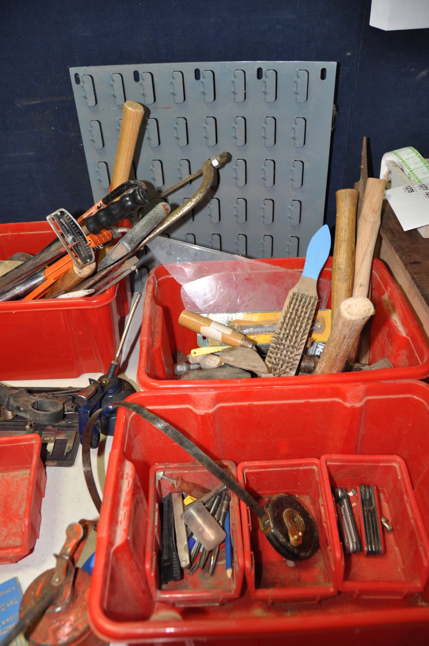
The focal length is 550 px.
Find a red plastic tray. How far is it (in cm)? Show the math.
Position in the image: (264, 555)
Endpoints: (277, 460), (294, 599)
Apparent size = √((294 - 277)² + (599 - 460)²) = 140 px
Actual size ≈ 16.0 cm
Depth = focal length × actual size / apparent size = 550 × 16.0 / 140 = 62.9 cm
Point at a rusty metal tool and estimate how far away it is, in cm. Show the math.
Position in the image: (172, 216)
Endpoints: (82, 288), (228, 159)
Apparent size = √((228 - 82)² + (288 - 159)²) = 195 px
Actual size ≈ 25.5 cm
Depth = focal length × actual size / apparent size = 550 × 25.5 / 195 = 71.9 cm
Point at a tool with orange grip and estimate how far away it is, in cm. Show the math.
Position in the image: (66, 269)
Endpoints: (23, 300), (111, 234)
Apparent size = √((111 - 23)² + (300 - 234)²) = 110 px
Actual size ≈ 14.2 cm
Depth = focal length × actual size / apparent size = 550 × 14.2 / 110 = 71.0 cm
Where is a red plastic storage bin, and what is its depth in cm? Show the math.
Position in the image: (199, 579)
Endpoints: (178, 463), (201, 605)
Apparent size = √((201 - 178)² + (605 - 463)²) = 144 px
Actual size ≈ 15.7 cm
Depth = focal length × actual size / apparent size = 550 × 15.7 / 144 = 60.0 cm
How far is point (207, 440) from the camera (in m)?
0.637
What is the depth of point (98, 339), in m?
0.724
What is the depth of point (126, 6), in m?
0.686
